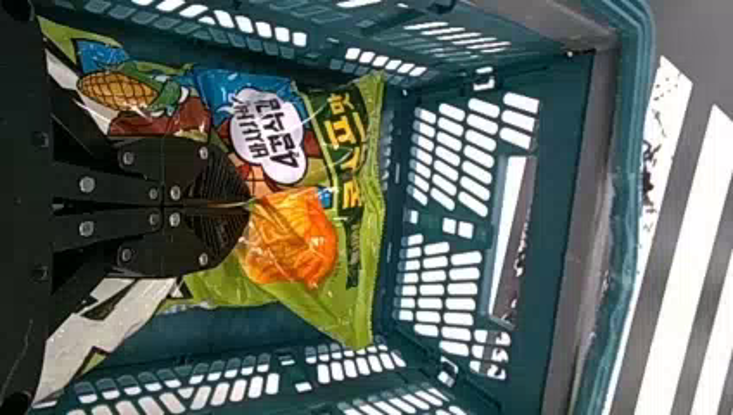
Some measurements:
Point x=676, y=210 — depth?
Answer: approximately 221.0cm
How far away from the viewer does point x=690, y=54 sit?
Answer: approximately 204.3cm
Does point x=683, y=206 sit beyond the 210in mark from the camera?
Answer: nope
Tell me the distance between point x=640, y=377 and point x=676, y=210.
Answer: approximately 104.2cm
